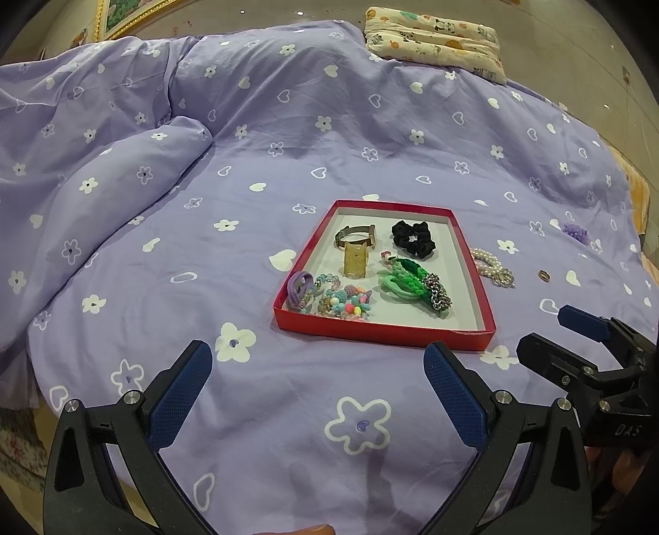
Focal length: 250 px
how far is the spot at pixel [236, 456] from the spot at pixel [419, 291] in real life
approx. 8.9in
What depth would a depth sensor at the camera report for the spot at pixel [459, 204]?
approx. 17.5in
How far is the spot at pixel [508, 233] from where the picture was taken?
approx. 14.6in
